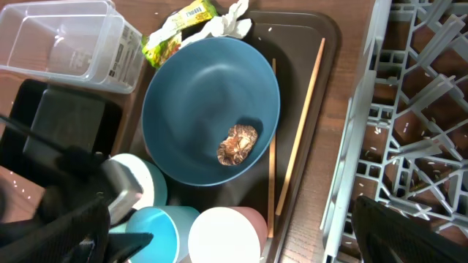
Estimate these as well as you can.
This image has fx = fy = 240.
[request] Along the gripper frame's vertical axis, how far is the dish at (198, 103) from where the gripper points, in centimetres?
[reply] For the arm to point straight at the dish at (198, 103), its up/down shift in the tool frame is 4.6cm down.
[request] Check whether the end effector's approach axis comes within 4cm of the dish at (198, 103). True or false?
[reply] False.
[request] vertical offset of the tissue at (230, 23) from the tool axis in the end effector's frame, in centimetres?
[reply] The gripper's vertical error to the tissue at (230, 23), expressed in its own frame, is 7.0cm up.
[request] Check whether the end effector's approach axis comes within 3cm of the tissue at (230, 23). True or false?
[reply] False.
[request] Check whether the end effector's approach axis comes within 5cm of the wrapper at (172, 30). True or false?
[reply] False.
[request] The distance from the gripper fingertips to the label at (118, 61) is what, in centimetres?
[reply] Distance is 37.1cm.
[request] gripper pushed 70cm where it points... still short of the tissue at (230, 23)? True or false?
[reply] False.
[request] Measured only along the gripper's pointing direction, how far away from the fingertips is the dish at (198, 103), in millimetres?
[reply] Roughly 285mm.
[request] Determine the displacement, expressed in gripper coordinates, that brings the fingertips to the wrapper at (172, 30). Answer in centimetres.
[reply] The gripper should go 9.5cm to the left, 6.0cm up and 32.6cm forward.
